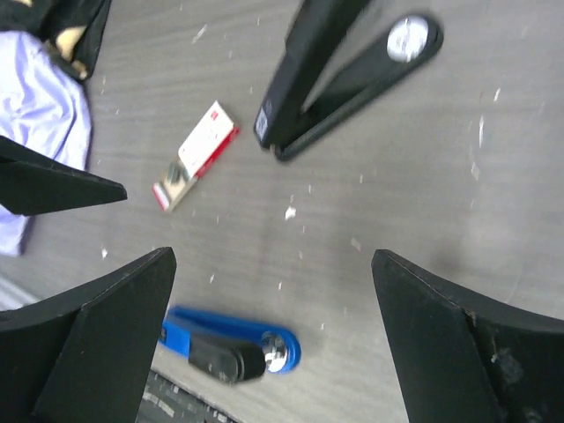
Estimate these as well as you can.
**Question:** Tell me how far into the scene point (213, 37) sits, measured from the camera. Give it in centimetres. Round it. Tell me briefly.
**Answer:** Roughly 37 cm from the viewpoint.

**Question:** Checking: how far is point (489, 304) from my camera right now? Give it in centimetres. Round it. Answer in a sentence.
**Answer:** The camera is 9 cm from point (489, 304).

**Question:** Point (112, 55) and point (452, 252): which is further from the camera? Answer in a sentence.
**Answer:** It's point (112, 55).

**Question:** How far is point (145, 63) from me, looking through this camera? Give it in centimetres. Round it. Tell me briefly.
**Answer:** 43 cm.

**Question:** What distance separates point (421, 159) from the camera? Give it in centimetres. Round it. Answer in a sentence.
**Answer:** That's 24 cm.

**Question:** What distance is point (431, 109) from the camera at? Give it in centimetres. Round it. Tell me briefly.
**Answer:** About 24 cm.

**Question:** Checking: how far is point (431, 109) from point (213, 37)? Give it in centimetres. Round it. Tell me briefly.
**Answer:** Somewhere around 25 cm.

